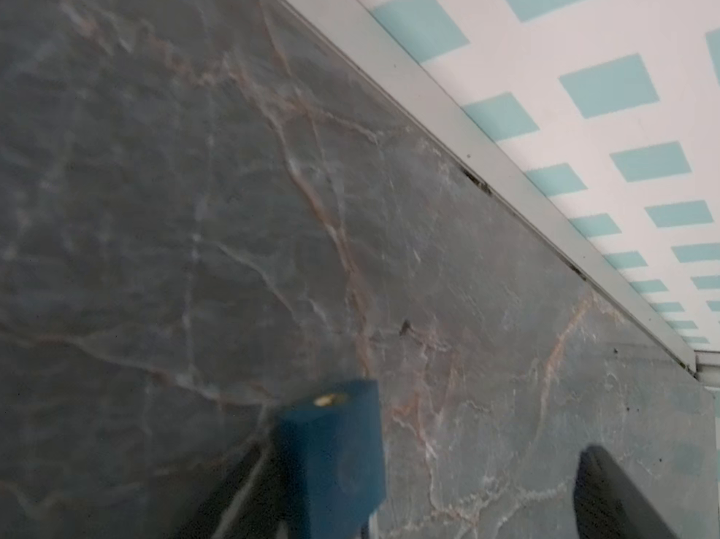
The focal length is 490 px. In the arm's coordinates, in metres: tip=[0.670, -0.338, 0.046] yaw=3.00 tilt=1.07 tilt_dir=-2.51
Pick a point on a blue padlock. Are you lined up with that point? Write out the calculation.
Blue padlock: pixel (334, 486)
Where the gripper would land if lowered vertically: (418, 480)
Error right in the picture: about -0.005 m
Error up in the picture: about -0.003 m
Picture right, in the arm's axes = (cos(yaw), sin(yaw)) = (cos(3.00), sin(3.00)) = (-0.990, 0.141)
Picture up, in the arm's axes = (-sin(yaw), cos(yaw)) = (-0.141, -0.990)
Move = error right * picture right + error up * picture up = -0.005 * (-0.990, 0.141) + (-0.003) * (-0.141, -0.990) = (0.005, 0.002) m
New position = tip + move = (0.670, -0.338) + (0.005, 0.002) = (0.675, -0.336) m
Distance to move = sqrt(0.005^2 + 0.002^2) = 0.005 m
Lined up (within 0.02 m)? 0.005 < 0.02, so yes
